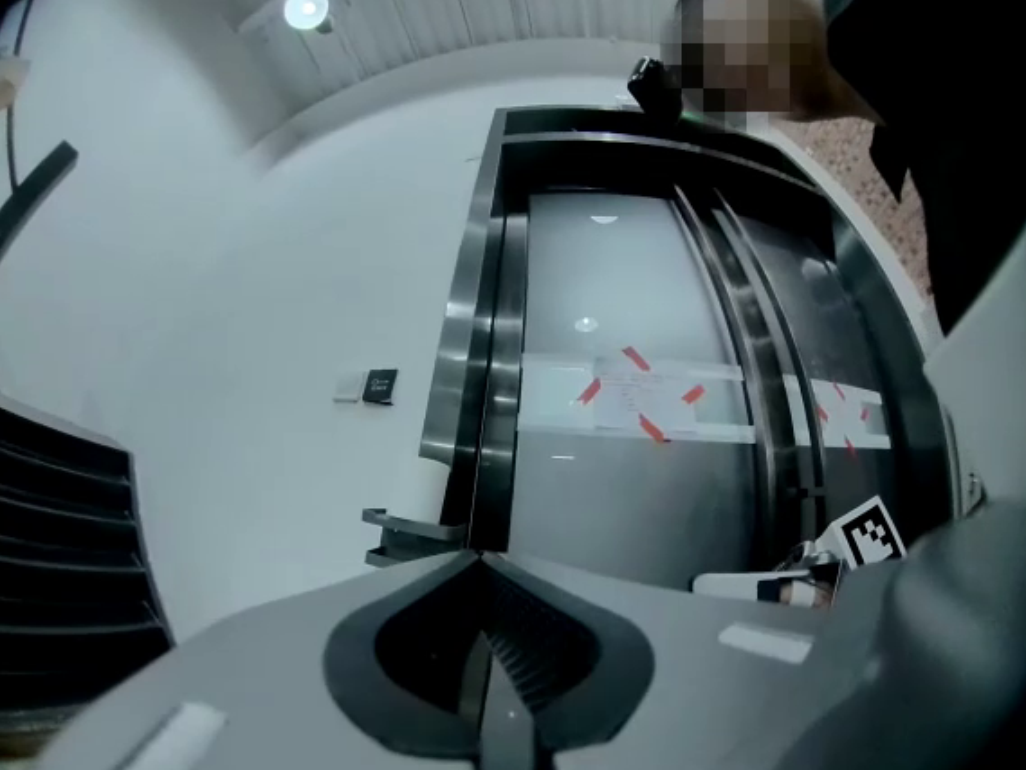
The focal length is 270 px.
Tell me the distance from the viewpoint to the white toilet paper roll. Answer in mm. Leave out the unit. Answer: 433
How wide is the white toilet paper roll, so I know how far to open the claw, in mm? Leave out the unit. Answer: 79
